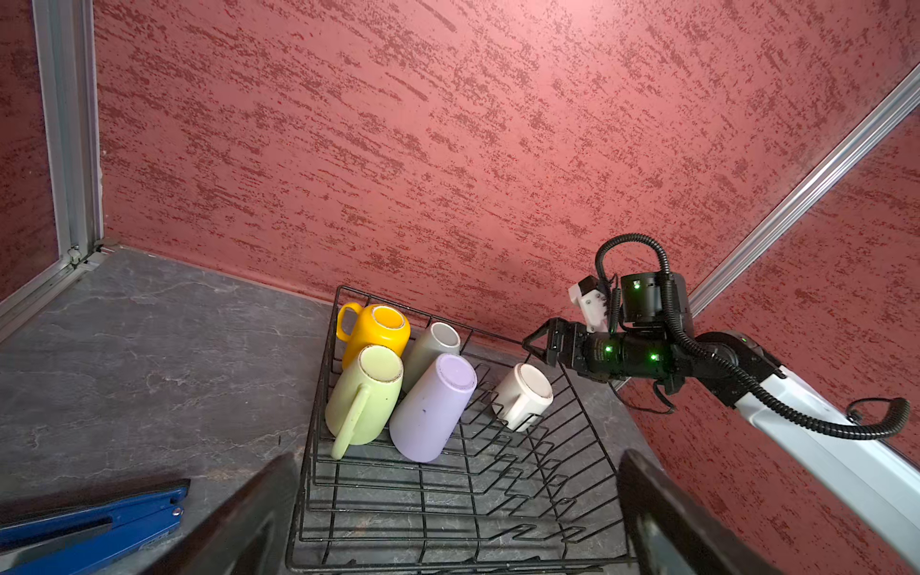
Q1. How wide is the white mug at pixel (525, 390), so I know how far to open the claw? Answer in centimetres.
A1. Approximately 10.8 centimetres

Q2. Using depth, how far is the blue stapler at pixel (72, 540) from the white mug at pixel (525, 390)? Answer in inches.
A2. Approximately 20.0 inches

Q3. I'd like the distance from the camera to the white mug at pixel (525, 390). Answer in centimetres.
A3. Approximately 54.2 centimetres

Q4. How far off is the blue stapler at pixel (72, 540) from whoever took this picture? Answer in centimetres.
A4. Approximately 25.3 centimetres

